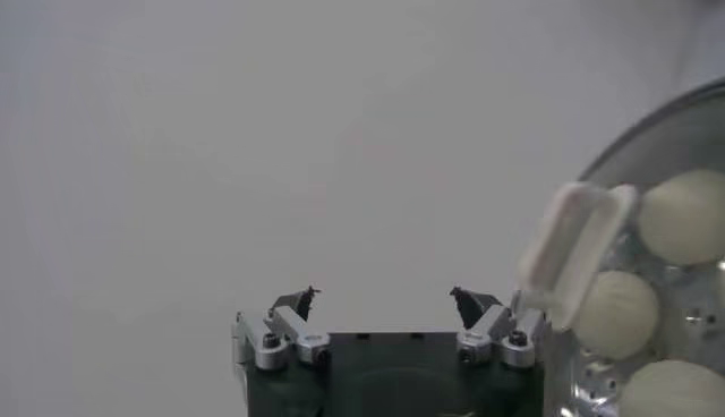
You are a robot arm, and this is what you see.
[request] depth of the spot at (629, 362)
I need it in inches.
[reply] Around 12.2 inches.
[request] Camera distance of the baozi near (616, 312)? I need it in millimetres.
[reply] Around 310 millimetres.
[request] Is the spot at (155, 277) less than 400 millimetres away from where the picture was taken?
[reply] No.
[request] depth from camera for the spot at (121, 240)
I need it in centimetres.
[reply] Around 55.7 centimetres.
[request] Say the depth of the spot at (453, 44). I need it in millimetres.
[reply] Around 686 millimetres.
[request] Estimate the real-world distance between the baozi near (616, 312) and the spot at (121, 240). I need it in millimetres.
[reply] Around 627 millimetres.
